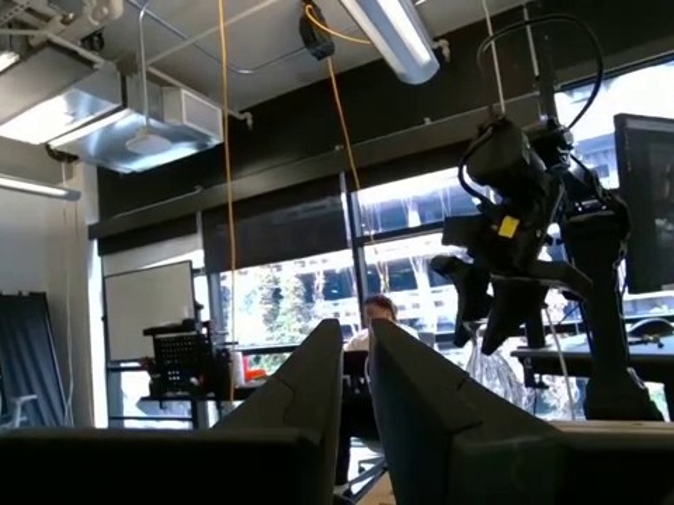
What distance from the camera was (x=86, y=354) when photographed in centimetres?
375.5

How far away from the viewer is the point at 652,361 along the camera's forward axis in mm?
965

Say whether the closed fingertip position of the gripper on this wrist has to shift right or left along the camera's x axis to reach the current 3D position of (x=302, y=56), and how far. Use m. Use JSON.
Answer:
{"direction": "left", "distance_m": 0.248}

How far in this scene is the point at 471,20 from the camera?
299.8 cm

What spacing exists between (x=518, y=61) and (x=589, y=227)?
2702 mm

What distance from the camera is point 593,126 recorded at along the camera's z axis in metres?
2.927

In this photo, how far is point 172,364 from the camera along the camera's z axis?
8.130 ft

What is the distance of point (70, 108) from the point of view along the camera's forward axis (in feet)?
9.169

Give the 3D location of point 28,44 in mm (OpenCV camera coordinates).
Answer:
(-1557, -1054, 2191)

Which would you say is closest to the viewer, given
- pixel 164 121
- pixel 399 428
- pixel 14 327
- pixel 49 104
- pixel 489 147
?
pixel 399 428

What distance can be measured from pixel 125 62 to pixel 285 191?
143.0 centimetres

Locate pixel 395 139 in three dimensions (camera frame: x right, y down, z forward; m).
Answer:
(0.400, -0.790, 3.217)

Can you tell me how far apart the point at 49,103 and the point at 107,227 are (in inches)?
59.50

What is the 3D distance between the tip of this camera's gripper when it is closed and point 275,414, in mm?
50

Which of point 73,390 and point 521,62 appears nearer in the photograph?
point 521,62

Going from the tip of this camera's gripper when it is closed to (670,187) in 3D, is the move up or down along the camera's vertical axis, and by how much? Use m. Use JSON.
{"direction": "up", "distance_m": 0.159}

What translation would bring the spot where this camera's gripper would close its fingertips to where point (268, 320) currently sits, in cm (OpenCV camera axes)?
(-55.8, 52.8, 352.1)

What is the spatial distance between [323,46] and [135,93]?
127.3 centimetres

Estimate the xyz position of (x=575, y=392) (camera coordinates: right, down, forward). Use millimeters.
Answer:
(552, 326, 1082)

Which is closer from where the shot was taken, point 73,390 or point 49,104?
point 49,104

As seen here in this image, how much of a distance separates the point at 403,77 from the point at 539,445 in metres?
2.889

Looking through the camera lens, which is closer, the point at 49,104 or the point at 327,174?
the point at 49,104

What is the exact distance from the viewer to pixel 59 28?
217.4cm

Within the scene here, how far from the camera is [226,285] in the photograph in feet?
12.277

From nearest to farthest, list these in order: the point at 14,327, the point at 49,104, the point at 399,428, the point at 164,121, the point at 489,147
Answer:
the point at 399,428 < the point at 489,147 < the point at 49,104 < the point at 164,121 < the point at 14,327

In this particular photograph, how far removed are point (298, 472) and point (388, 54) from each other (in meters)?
2.658

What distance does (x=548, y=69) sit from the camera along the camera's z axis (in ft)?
9.395
